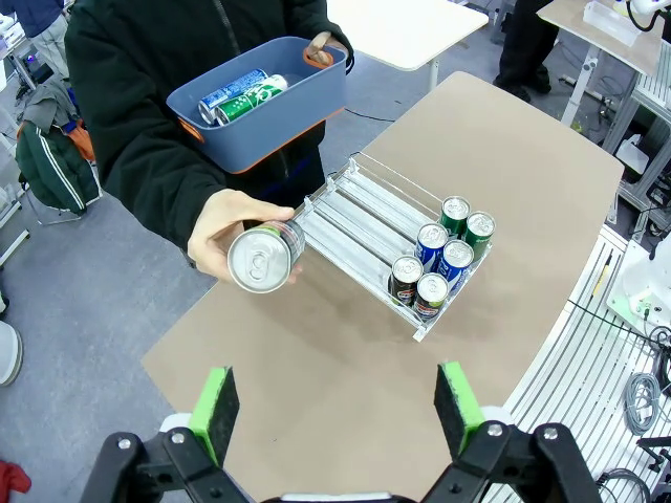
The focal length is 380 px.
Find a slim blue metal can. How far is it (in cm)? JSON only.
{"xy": [457, 252], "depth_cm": 60.2}
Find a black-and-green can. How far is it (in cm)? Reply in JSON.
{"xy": [480, 225], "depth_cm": 62.1}
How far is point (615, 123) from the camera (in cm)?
152.4
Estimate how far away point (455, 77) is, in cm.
103.2
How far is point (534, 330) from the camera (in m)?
0.66
